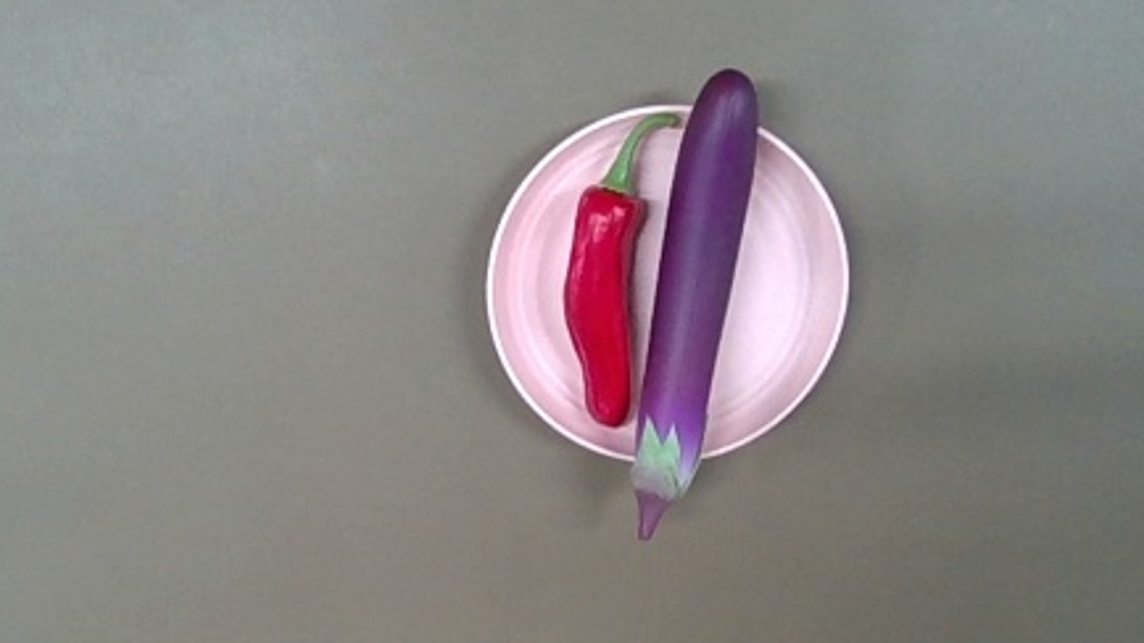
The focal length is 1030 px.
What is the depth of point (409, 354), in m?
0.606
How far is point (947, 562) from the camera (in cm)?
62.0
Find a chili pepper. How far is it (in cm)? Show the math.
Position in the image: (610, 209)
Edges: (586, 403), (633, 130)
Apparent size = sqrt((633 - 586)^2 + (403 - 130)^2) = 277 px
True size: about 15.1 cm
Depth = focal length * true size / apparent size = 1030 * 15.1 / 277 = 56.1 cm
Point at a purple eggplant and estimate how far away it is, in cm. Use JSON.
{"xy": [720, 135], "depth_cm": 50.8}
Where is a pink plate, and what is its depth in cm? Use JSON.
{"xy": [792, 267], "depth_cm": 57.1}
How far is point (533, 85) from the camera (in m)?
0.564
